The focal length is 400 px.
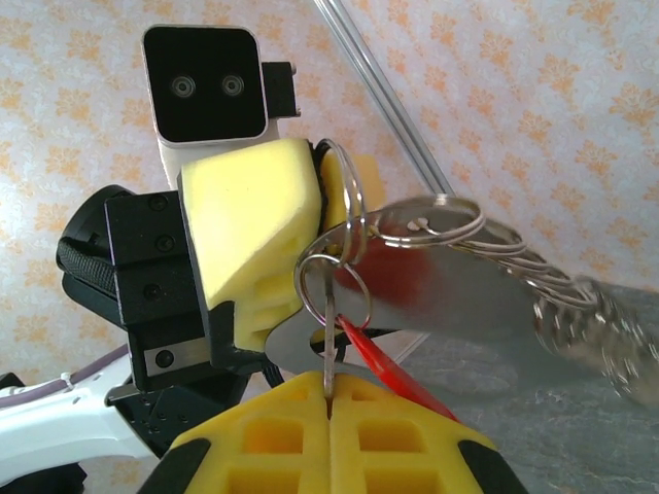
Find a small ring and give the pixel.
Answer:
[359, 281]

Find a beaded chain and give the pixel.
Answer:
(582,314)

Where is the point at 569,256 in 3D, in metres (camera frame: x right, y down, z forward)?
(0.410, 0.023, 0.693)

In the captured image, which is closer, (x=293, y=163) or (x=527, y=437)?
(x=293, y=163)

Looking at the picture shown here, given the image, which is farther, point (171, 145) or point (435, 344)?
point (435, 344)

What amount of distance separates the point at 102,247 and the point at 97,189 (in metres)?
0.553

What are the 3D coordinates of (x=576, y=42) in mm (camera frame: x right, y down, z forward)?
(274, -227, 451)

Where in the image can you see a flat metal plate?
[474, 298]

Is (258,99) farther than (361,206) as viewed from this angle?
Yes

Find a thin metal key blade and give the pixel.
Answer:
(327, 341)

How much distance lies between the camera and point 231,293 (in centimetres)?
8.5

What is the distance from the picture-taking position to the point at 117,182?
0.680m

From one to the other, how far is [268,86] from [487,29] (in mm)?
490

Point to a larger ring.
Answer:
(431, 220)

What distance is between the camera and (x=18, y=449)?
0.936 ft

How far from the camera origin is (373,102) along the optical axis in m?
0.812

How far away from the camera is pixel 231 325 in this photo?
0.096 metres

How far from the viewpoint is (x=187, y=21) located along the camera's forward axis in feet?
2.261

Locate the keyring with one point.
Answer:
(352, 197)

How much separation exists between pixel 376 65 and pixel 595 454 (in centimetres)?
70.3

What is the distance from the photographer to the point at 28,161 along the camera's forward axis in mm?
637

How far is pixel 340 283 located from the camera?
0.090 metres

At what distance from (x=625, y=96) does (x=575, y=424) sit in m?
0.391
